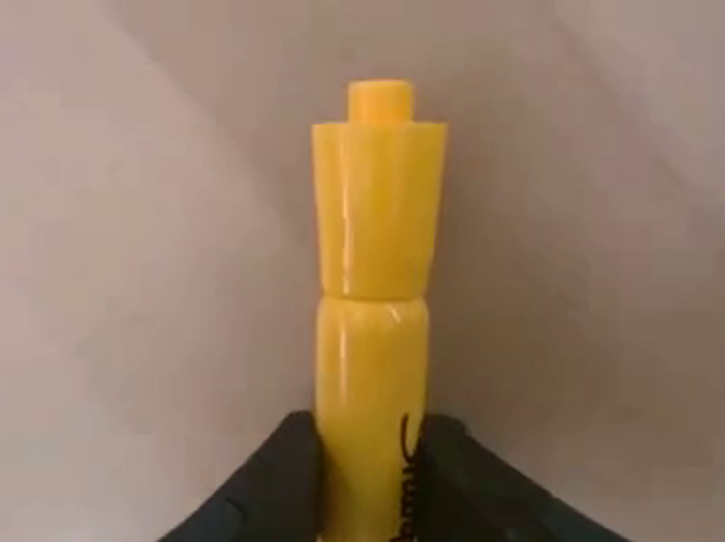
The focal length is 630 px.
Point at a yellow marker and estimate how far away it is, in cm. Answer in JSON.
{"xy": [376, 152], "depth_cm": 7.9}
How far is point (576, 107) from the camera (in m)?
0.09
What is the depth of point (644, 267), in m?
0.09
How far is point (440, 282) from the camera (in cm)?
9.9
